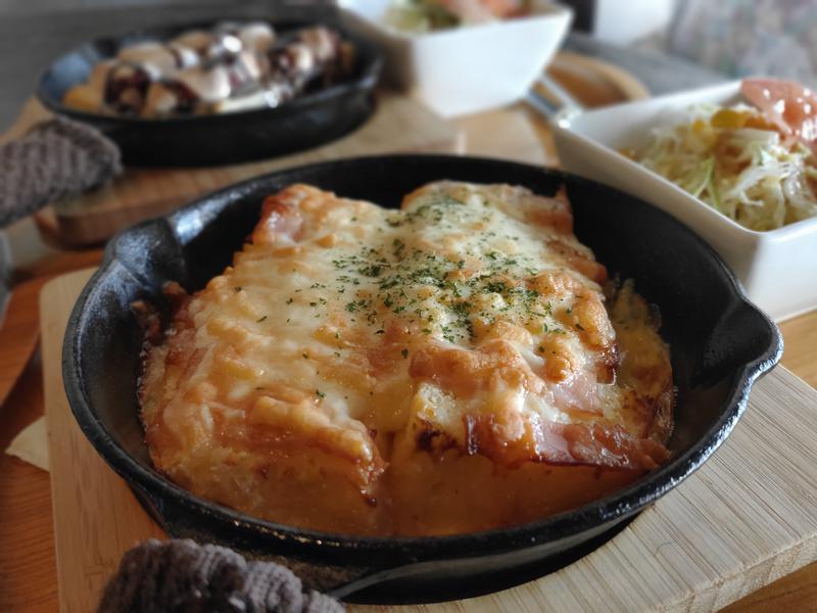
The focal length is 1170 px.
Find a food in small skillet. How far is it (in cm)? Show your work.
Location: (410, 369)
Edges: (144, 377), (667, 357)
Size in pixels = sqrt((667 - 144)^2 + (377 - 357)^2) = 523 px
Physical size: about 12.4 cm
Depth = focal length * physical size / size in pixels = 1170 * 12.4 / 523 = 27.7 cm
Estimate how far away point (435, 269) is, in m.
0.307
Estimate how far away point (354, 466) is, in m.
0.254
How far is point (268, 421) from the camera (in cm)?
26.1
